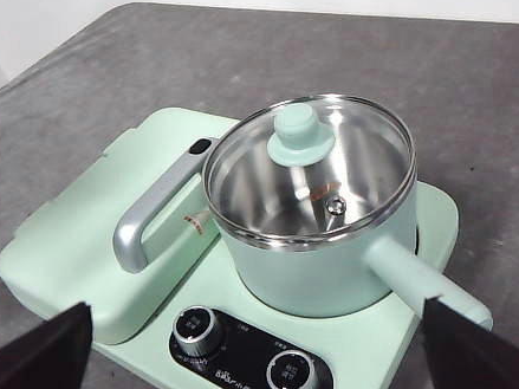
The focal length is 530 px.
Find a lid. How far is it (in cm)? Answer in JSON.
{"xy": [313, 168], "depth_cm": 37.8}
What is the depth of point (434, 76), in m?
0.666
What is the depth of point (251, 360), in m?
0.382
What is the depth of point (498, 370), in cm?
8.8
